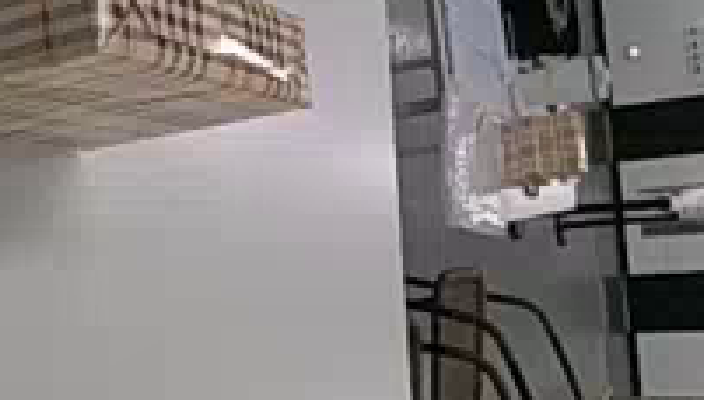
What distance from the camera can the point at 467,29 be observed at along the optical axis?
50.14 inches

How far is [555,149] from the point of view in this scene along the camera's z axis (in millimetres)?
1291

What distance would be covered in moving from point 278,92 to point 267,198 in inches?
8.32

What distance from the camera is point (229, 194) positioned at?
0.42 metres

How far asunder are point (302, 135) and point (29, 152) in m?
0.22

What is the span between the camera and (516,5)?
165.0 cm

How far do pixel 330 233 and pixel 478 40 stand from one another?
90.0 centimetres

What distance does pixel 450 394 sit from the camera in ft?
6.19

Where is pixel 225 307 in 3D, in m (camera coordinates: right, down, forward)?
(-0.066, 0.056, 0.402)

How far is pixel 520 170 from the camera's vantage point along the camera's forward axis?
4.261 feet

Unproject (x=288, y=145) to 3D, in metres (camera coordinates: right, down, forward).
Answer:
(-0.040, -0.035, 0.482)

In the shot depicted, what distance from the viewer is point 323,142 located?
52.6 cm

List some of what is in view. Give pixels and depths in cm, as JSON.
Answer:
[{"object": "plaid box", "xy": [61, 47], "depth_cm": 18.2}]

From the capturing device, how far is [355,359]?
52.9 centimetres
